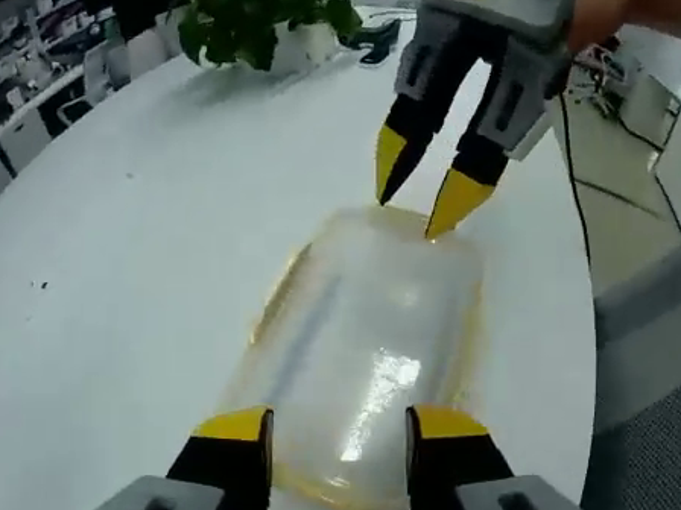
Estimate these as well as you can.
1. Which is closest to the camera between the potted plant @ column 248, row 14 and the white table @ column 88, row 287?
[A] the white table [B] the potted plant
[A] the white table
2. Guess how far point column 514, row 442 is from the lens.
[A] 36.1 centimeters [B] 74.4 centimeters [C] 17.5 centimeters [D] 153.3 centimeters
[C] 17.5 centimeters
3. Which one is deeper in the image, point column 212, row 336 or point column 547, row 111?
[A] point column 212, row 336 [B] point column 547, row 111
[A] point column 212, row 336
